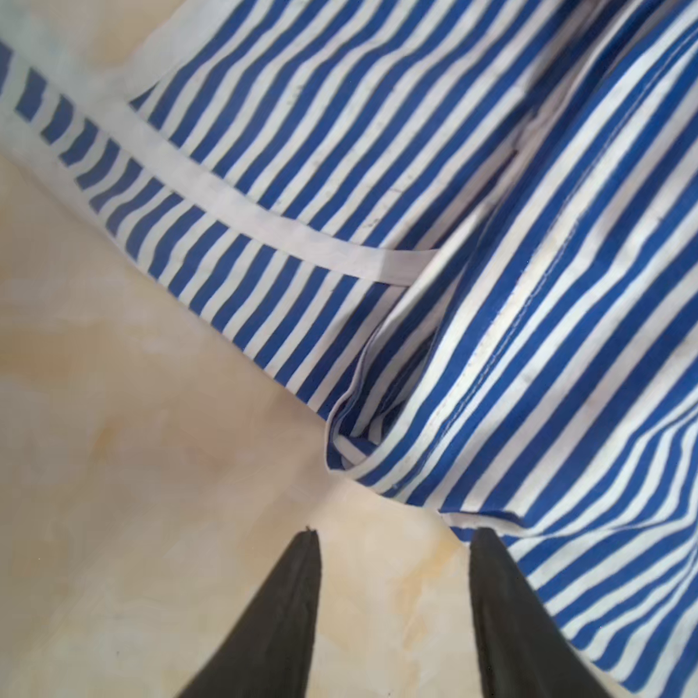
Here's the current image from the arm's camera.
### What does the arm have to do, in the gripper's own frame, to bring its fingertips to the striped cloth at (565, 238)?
right: 2.0 inches, then up: 2.4 inches, then forward: 1.9 inches

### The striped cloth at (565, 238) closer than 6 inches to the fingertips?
yes

